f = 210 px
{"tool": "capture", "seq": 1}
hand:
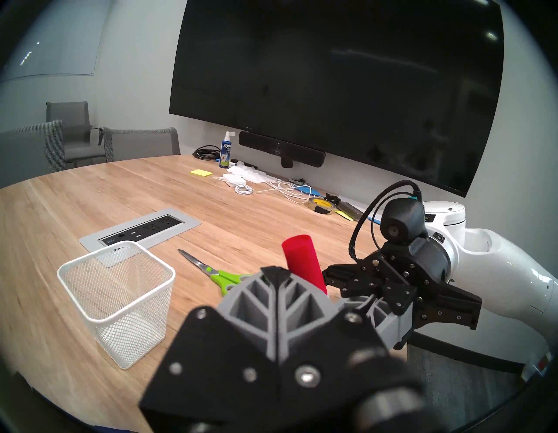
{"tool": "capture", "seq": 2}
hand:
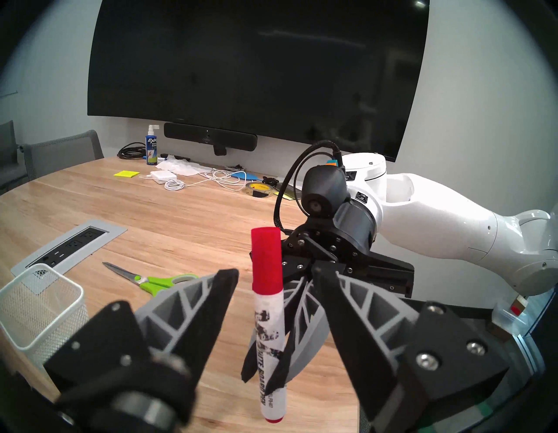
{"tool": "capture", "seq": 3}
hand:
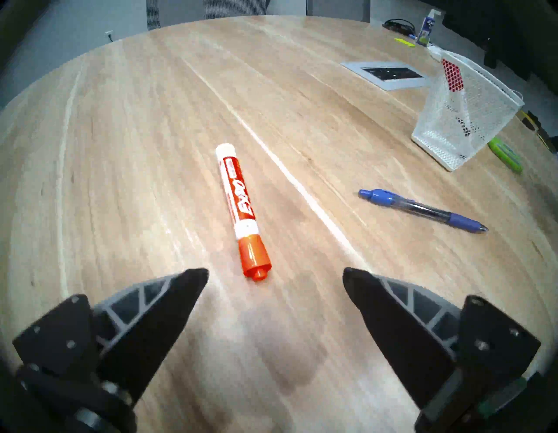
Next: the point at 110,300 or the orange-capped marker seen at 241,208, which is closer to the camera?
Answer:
The point at 110,300.
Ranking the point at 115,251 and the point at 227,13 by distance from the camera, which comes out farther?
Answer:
The point at 227,13.
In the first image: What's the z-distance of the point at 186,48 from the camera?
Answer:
108 cm.
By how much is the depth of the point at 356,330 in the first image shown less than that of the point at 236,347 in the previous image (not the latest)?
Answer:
20 cm.
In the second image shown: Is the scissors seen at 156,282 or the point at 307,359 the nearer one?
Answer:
The point at 307,359.
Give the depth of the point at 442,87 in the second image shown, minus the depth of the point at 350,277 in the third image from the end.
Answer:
61 cm.
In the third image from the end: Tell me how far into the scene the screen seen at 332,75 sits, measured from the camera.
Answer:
86 cm.
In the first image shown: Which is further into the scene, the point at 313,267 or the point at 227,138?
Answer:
The point at 227,138.
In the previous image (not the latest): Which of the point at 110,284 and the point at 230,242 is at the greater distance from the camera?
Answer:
The point at 230,242.
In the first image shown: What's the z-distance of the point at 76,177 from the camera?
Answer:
60 cm.
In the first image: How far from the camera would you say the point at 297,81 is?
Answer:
93 cm.
